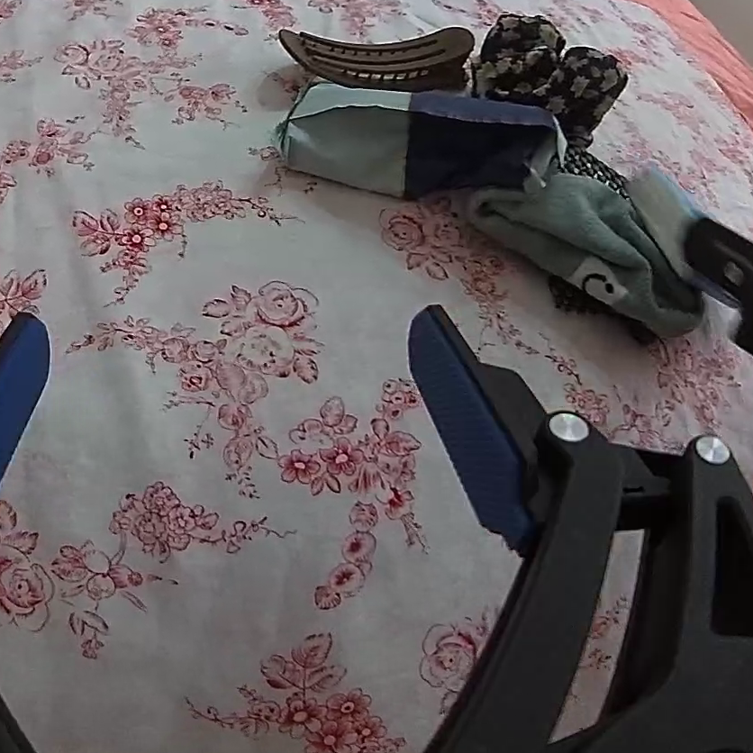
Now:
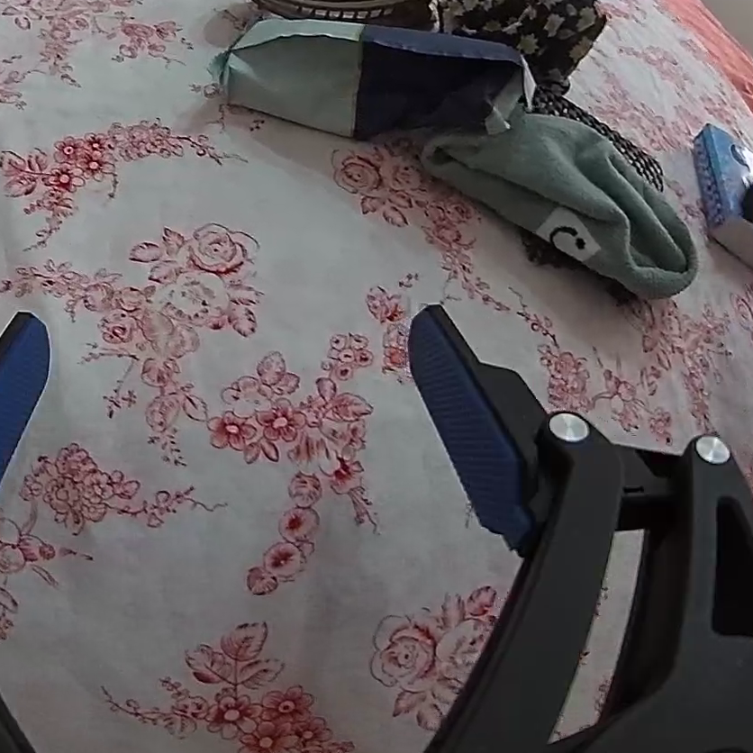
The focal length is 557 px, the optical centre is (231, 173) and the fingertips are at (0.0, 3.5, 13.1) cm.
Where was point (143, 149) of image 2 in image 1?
[208, 210]
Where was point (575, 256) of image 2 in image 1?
[604, 300]
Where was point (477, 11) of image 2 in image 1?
[510, 73]
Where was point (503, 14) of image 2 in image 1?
[533, 76]
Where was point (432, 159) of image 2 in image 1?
[479, 213]
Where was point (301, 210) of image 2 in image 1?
[353, 266]
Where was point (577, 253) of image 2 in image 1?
[606, 297]
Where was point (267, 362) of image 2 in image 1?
[328, 405]
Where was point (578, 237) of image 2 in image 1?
[607, 282]
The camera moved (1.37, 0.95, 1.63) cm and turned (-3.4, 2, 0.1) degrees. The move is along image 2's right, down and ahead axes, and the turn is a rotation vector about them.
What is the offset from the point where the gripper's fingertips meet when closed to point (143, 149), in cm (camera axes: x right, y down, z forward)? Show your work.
In image 1: (208, 210)
Lens distortion: small
Corrected for the turn = (208, 210) rotated by (3.4, -2, -0.1) degrees = (189, 177)
Disparity in x = 189 − 143 = 46 px
Pixels from centre = 189 − 231 = -42 px
Depth = (focal length × move right − pixels from centre × move ahead) / disparity = (557 × 1.37 − (-42) × 1.63) / 46 = (763.09 − (-68.46)) / 46 = 831.55 / 46 = 18.1 cm
Right of the camera = (x − centre x) × depth / focal length = (143 − 231) × 18.1 / 557 = -2.9 cm
Down from the camera = (y − centre y) × depth / focal length = (149 − 173) × 18.1 / 557 = -0.8 cm
From the fingertips = (right, down, depth) − fingertips = (-2.9, -0.8, 18.1) − (0.0, 3.5, 13.1) = (-2.9, -4.3, 5.0) cm
Is that point where the fingertips would close? no
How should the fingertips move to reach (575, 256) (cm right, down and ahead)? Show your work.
In image 1: (604, 300)
Lens distortion: too large to triangulate
Depth ≈ 15.6 cm
Right of the camera ≈ 11.3 cm
Down from the camera ≈ 2.7 cm
From the fingertips = (right, down, depth) − fingertips = (11.3, 2.7, 15.6) − (0.0, 3.5, 13.1) = (11.3, -0.8, 2.5) cm
Is that point where the fingertips would close? no
